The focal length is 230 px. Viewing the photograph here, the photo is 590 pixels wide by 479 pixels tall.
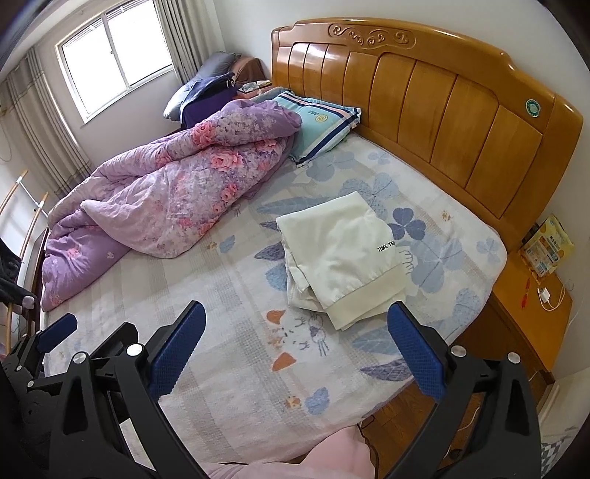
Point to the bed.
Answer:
(221, 386)

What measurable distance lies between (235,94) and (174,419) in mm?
3428

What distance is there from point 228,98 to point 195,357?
3.166 metres

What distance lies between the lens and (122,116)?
2714 millimetres

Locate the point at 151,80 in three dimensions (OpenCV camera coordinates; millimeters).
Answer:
(-2528, -2898, 2621)

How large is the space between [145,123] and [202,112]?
64.40 inches

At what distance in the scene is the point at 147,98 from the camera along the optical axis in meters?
2.808

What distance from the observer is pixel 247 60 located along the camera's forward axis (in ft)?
7.994

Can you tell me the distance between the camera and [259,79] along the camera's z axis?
8.885 feet

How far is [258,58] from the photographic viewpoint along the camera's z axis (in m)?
2.441

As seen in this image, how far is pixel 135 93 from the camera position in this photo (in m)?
2.594

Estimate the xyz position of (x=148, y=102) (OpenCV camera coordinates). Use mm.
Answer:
(-2635, -2575, 2870)

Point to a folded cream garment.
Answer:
(340, 258)

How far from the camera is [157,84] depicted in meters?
2.750

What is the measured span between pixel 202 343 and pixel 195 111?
3046mm

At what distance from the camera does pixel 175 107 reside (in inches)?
107.07
